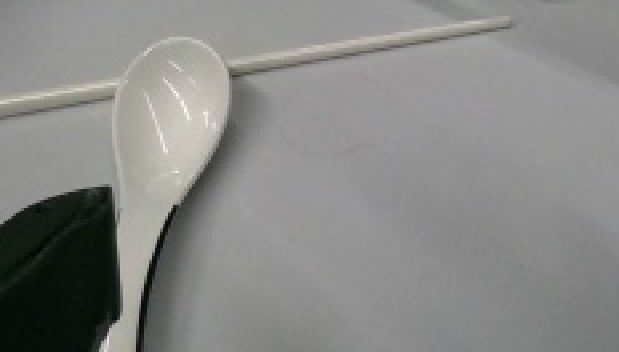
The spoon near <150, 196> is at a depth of 18 cm.
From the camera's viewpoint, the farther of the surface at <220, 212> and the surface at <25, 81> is the surface at <25, 81>.
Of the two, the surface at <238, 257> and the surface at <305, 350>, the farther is the surface at <238, 257>.
